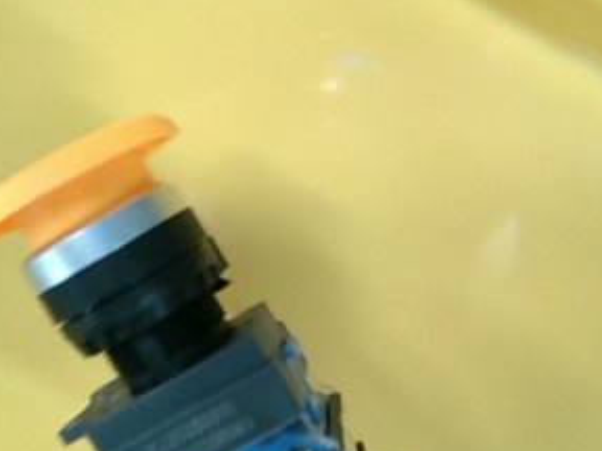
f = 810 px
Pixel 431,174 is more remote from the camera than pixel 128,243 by 71 millimeters.
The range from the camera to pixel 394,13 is 190 millimeters.
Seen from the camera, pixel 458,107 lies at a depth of 194 millimeters.
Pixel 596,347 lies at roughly 206 millimeters from the camera.
